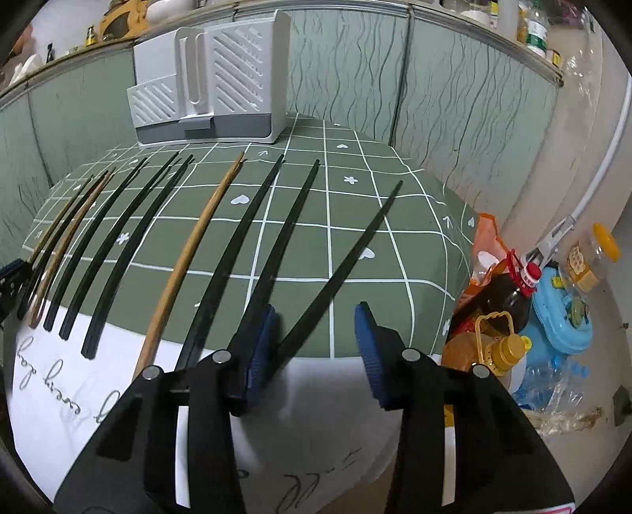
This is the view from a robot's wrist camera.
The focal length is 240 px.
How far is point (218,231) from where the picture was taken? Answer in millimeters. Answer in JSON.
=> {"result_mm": 169}
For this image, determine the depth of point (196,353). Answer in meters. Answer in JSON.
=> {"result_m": 0.108}
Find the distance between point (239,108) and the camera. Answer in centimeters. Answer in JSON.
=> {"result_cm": 25.3}
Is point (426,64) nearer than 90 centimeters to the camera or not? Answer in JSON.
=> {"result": true}
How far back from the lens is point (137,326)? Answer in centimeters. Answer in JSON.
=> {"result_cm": 11.2}
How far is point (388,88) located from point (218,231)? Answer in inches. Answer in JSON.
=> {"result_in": 21.4}
